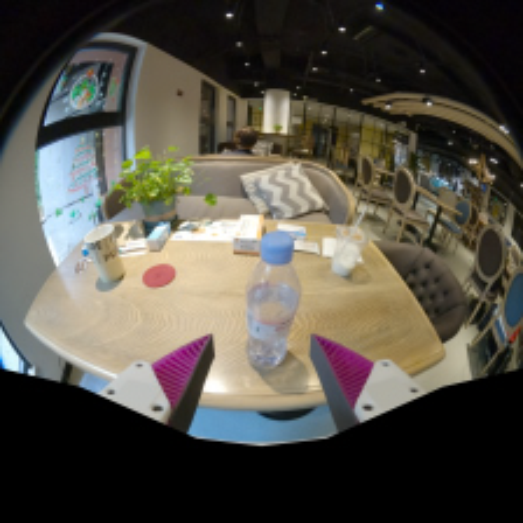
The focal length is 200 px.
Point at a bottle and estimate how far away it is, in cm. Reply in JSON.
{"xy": [274, 304], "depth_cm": 21.0}
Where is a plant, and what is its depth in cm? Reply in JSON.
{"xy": [155, 183], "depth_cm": 54.1}
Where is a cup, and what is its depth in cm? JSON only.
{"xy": [346, 255], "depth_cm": 47.7}
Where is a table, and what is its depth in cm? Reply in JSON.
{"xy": [141, 316], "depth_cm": 35.1}
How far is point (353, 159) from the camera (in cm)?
527.5
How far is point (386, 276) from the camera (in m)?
0.512
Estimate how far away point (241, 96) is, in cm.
452.6
